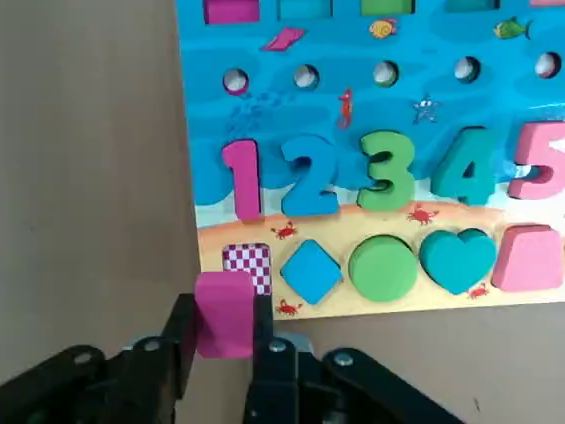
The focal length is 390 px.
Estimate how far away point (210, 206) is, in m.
0.194
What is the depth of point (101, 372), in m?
0.104
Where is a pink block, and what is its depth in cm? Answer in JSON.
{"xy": [223, 294], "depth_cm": 14.6}
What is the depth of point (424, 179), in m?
0.195
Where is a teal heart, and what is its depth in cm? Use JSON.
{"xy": [457, 261], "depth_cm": 20.0}
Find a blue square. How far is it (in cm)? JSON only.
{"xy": [310, 271], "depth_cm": 20.0}
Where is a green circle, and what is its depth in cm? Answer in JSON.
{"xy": [383, 266], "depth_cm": 20.0}
